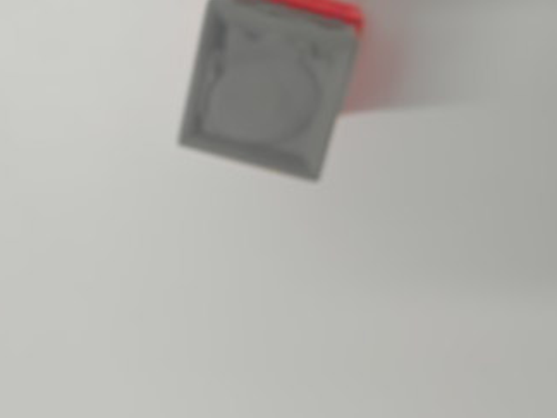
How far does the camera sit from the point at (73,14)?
416 mm, roughly.
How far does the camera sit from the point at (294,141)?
320 mm, roughly.
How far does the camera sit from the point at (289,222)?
438 mm, roughly.
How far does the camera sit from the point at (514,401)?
459 mm, roughly.
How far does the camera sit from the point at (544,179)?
421 mm, roughly.
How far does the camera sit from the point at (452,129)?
418 mm, roughly.
